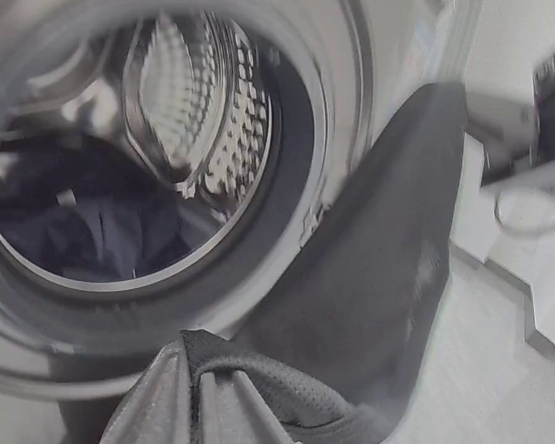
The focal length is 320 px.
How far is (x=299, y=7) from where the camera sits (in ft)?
0.698

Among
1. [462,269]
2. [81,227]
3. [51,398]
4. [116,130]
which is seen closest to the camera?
[51,398]

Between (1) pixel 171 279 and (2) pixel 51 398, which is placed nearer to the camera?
(2) pixel 51 398

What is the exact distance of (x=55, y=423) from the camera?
271 millimetres

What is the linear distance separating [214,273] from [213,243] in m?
0.042

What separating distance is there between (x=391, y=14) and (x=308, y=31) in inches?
4.56

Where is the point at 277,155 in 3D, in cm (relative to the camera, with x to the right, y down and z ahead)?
(0.1, -7.4, 35.4)

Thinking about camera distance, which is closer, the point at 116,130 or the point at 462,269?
the point at 116,130

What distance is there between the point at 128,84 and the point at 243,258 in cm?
29.3

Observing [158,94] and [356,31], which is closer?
[356,31]

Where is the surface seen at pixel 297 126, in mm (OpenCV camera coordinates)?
(21, -92, 306)

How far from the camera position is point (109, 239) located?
342 millimetres

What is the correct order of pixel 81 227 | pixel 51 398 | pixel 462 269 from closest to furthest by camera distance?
1. pixel 51 398
2. pixel 81 227
3. pixel 462 269

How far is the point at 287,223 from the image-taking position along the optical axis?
0.351 metres

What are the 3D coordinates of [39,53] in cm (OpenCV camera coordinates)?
(-11.1, -8.0, 11.0)

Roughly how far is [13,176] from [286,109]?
15.83 inches

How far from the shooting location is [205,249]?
39.3 cm

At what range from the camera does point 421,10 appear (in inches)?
12.37

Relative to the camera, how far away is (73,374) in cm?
25.5

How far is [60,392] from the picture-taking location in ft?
0.819

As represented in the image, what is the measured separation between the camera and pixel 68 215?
328 millimetres

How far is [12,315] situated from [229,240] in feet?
0.839

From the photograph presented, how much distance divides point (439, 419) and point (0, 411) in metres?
1.002
